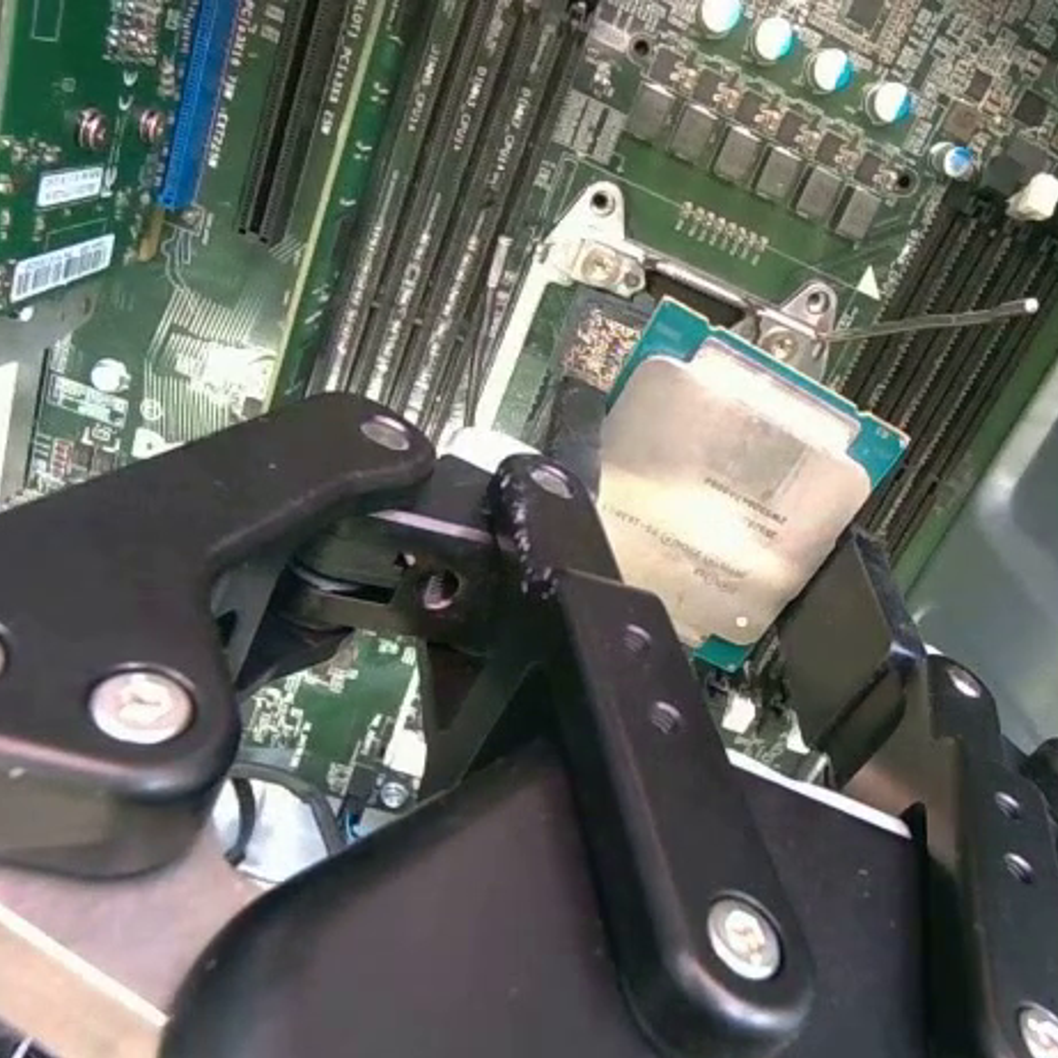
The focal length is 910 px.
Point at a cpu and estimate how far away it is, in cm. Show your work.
Location: (742, 503)
Opposite edges: (601, 425), (826, 559)
Size in the image = sqrt((826 - 601)**2 + (559 - 425)**2) = 262 px
Real size ~ 4.4 cm
Depth = focal length * real size / size in the image = 910 * 4.4 / 262 = 15.3 cm
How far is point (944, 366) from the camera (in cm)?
22.6
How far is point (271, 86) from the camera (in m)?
0.19
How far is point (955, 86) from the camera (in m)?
0.20
